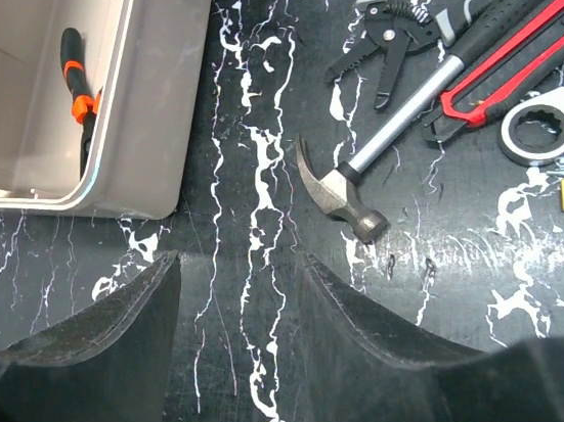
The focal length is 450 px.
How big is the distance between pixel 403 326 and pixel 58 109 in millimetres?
407

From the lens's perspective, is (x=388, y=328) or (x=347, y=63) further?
(x=347, y=63)

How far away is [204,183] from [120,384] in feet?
0.848

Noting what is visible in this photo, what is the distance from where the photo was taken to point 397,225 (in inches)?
10.86

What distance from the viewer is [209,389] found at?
0.963 feet

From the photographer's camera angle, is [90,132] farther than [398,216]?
Yes

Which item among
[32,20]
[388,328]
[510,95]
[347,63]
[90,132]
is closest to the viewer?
[388,328]

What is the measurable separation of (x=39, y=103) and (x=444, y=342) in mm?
433

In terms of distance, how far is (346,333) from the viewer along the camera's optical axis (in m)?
0.083

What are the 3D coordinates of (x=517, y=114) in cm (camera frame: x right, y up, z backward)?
(12.9, 5.3, -25.5)

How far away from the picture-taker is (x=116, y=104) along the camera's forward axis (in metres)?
0.237

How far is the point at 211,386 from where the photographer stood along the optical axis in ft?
0.962

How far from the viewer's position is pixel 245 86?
335mm

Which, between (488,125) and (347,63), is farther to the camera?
(347,63)

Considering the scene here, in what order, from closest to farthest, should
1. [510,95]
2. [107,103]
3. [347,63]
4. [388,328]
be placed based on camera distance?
[388,328] → [107,103] → [510,95] → [347,63]

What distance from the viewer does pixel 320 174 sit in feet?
0.981

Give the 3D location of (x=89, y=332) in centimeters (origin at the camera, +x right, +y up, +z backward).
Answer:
(-3.5, -2.2, -7.9)

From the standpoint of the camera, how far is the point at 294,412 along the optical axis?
0.893 feet

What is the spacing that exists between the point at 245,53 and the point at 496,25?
0.172 meters

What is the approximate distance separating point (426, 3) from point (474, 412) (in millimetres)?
309

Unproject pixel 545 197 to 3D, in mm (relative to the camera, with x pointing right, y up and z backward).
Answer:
(142, 7, -253)

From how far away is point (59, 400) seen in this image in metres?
0.052

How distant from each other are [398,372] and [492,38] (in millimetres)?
259
